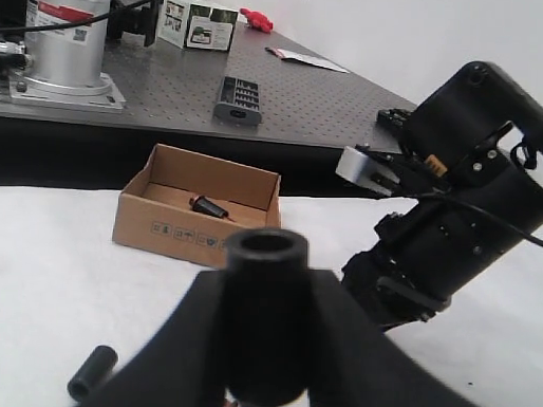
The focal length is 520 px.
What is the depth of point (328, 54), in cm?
155.2
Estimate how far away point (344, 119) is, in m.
0.919
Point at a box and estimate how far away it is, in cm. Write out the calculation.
Location: (191, 23)
Edge pixels: (191, 48), (202, 0)
Size in the image = √((202 - 191)² + (48 - 0)²) = 49 px
True size ≈ 10.2 cm
Depth = focal length · true size / size in the image = 520 · 10.2 / 49 = 108.2 cm
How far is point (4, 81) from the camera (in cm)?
64.1
